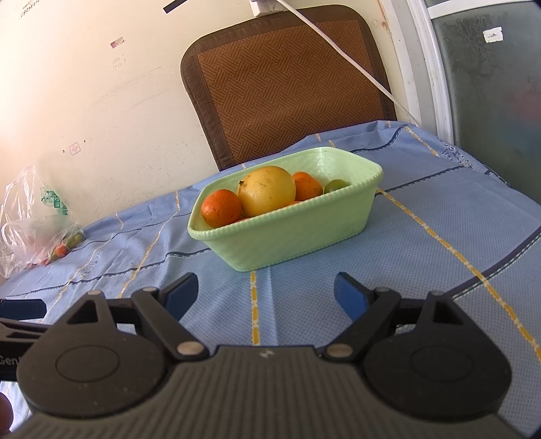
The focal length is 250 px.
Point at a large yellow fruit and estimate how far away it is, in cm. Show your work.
Pixel: (267, 189)
Endpoints: (239, 198), (293, 180)
Apparent size = √((293 - 239)² + (198 - 180)²) = 57 px
Physical size ≈ 5.6 cm
Depth = focal length · physical size / apparent size = 250 · 5.6 / 57 = 24.6 cm
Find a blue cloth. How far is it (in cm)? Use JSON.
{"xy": [436, 186], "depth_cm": 24.1}
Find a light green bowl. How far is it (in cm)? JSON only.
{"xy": [290, 232], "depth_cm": 19.2}
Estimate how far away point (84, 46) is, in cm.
35.7
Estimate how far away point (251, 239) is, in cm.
19.0
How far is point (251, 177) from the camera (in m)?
0.249
